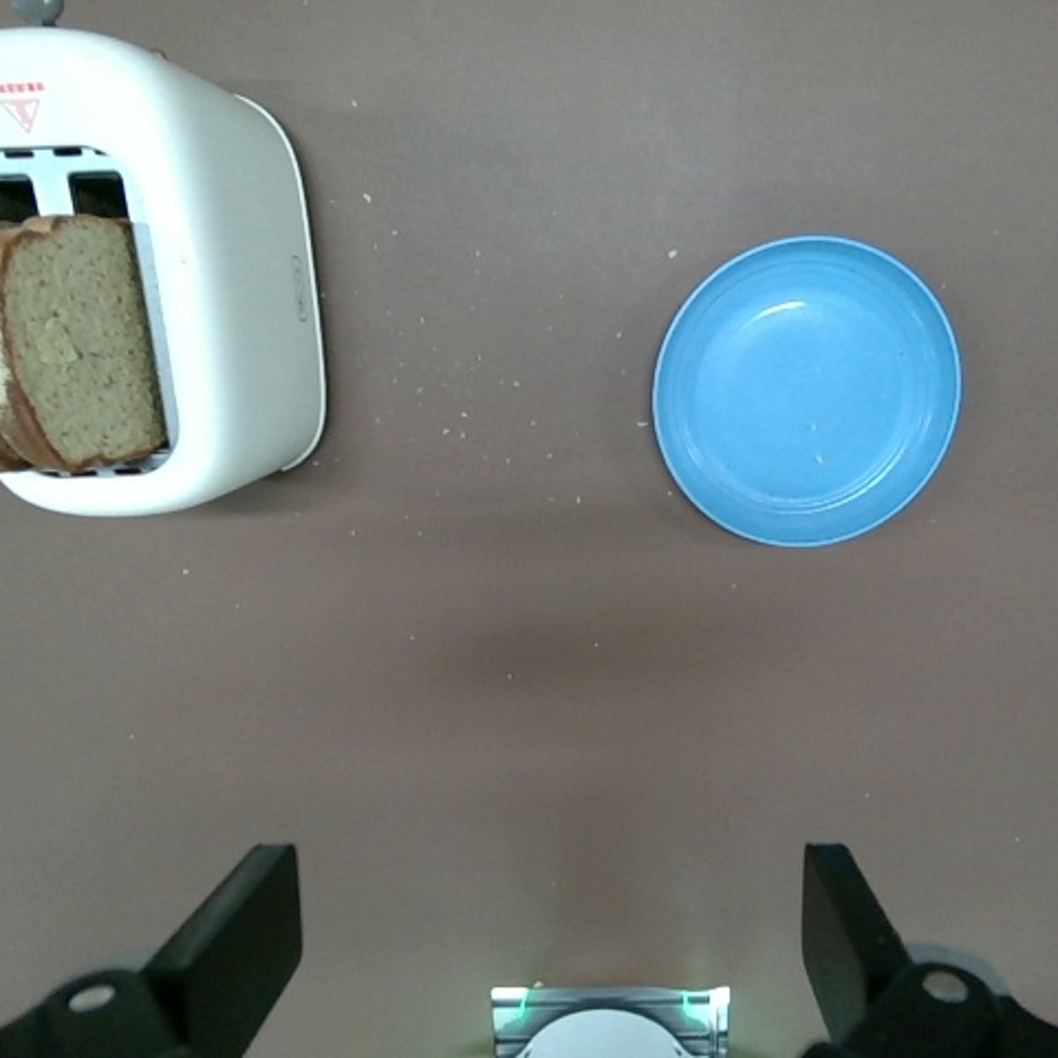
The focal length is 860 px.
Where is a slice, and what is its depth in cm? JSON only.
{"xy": [56, 307], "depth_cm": 35.8}
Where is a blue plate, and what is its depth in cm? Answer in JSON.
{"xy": [810, 358], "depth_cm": 55.9}
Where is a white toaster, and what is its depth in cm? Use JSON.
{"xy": [31, 120], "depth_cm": 37.8}
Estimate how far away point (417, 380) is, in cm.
56.9
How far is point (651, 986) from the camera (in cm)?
69.8
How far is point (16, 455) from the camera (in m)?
0.37
